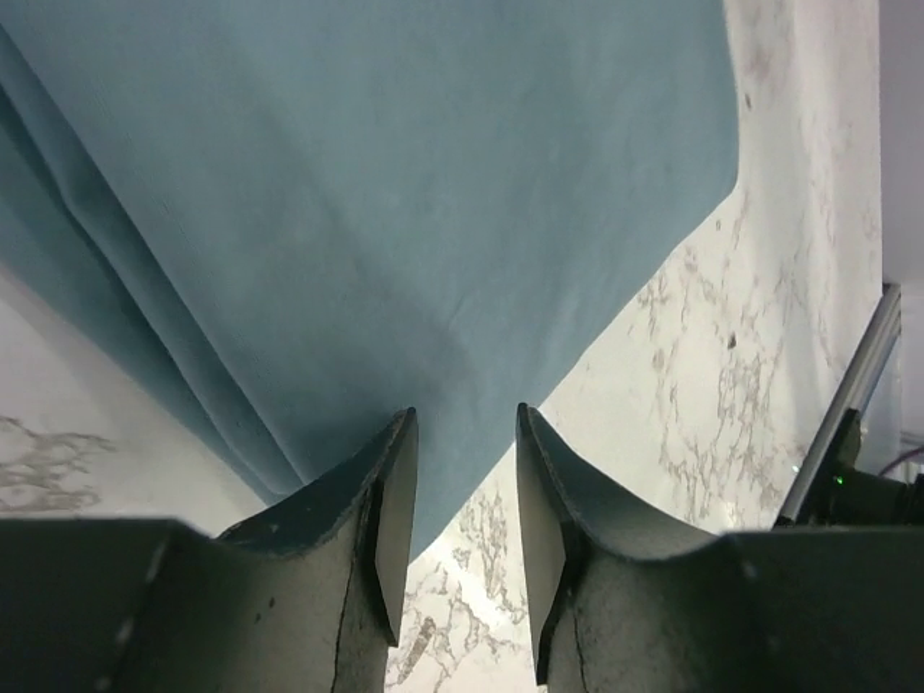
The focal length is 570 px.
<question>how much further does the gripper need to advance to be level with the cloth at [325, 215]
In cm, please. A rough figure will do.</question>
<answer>5</answer>
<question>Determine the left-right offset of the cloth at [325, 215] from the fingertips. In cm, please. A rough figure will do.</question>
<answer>left: 4</answer>
